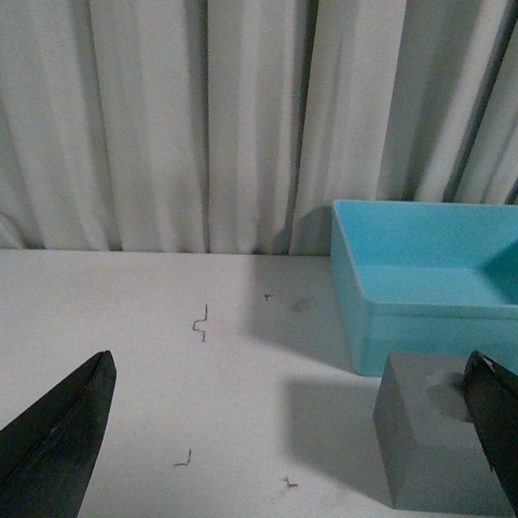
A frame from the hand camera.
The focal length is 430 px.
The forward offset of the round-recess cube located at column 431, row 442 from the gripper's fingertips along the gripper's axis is 0.112 meters.
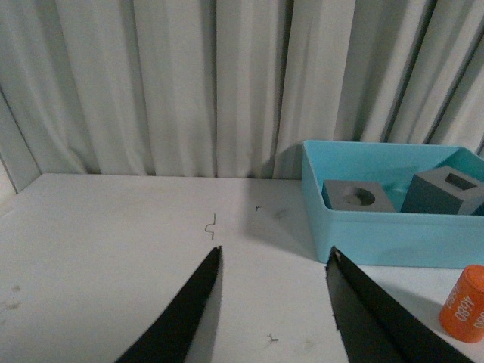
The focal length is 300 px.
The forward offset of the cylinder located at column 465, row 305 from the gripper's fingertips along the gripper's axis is 0.144 meters.
